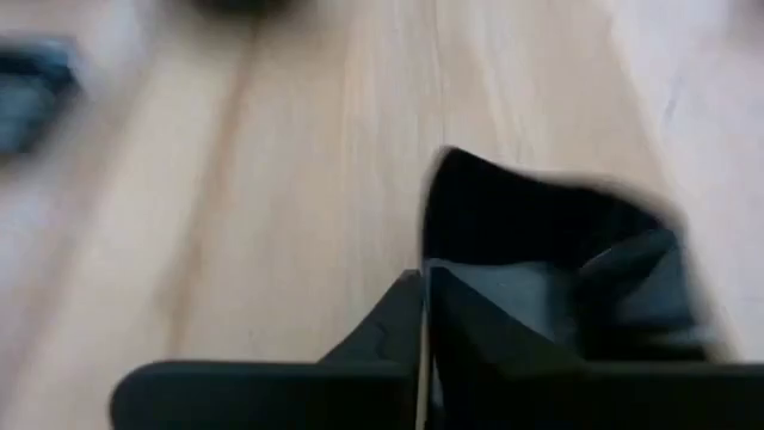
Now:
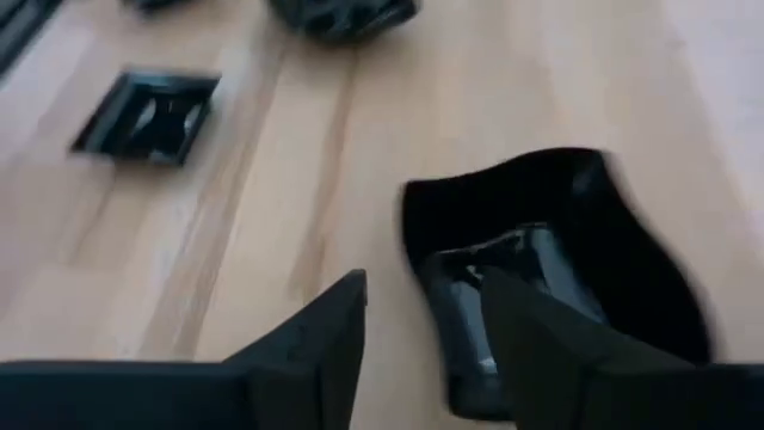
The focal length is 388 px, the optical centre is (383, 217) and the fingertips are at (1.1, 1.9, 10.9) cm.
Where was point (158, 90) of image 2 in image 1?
[12, 65]
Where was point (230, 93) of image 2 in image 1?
[109, 66]
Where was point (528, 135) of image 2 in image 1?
[447, 123]
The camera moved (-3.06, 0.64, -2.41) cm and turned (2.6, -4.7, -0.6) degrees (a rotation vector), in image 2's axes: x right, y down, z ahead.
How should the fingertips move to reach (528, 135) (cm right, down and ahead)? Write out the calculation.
In image 1: (447, 123)
Lens distortion: small
Corrected for the turn = (447, 123) rotated by (-2.6, 4.7, 0.6) degrees = (480, 141)
Disparity in x = 480 − 528 = -48 px
Pixels from centre = 480 − 383 = 97 px
Depth = (focal length × move right − pixels from centre × move ahead) ÷ disparity = (388 × (-3.06) − 97 × (-2.41)) ÷ (-48) = (-1187.28 − (-233.77)) ÷ (-48) = -953.51 ÷ (-48) = 19.9 cm
Right of the camera = (x − centre x) × depth ÷ focal length = (528 − 383) × 19.9 ÷ 388 = 7.4 cm
Down from the camera = (y − centre y) × depth ÷ focal length = (135 − 217) × 19.9 ÷ 388 = -4.2 cm
Offset = (right, down, depth) − fingertips = (7.4, -4.2, 19.9) − (1.1, 1.9, 10.9) = (6.3, -6.1, 9.0) cm
If I closed now, would that point be between the fingertips? no
